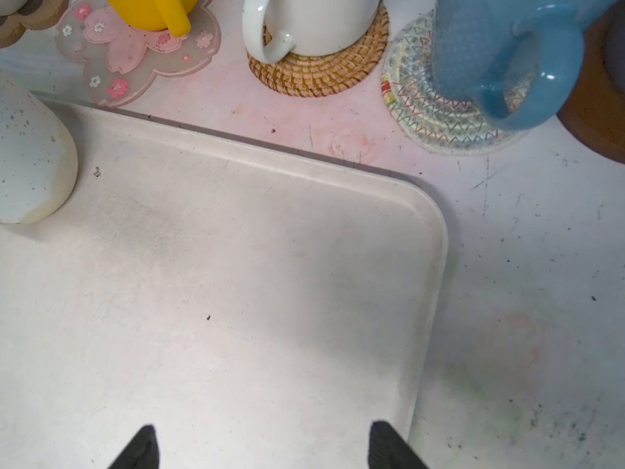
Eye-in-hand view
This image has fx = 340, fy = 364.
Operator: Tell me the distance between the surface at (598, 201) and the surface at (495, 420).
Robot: about 13.9 cm
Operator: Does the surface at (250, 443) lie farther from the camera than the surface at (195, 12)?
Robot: nope
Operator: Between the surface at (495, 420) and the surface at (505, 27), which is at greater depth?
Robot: the surface at (495, 420)
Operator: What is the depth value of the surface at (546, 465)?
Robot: about 20.2 cm
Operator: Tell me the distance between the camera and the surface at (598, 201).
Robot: about 23.9 cm
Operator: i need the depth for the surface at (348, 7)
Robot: about 22.3 cm
